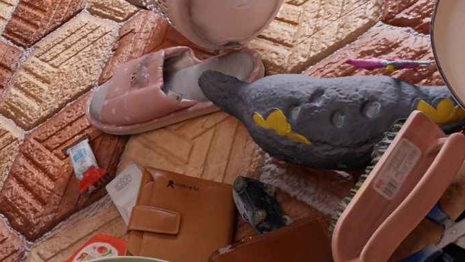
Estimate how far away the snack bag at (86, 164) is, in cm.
82.4
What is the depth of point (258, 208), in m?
0.61
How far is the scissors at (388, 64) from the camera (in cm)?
60.7
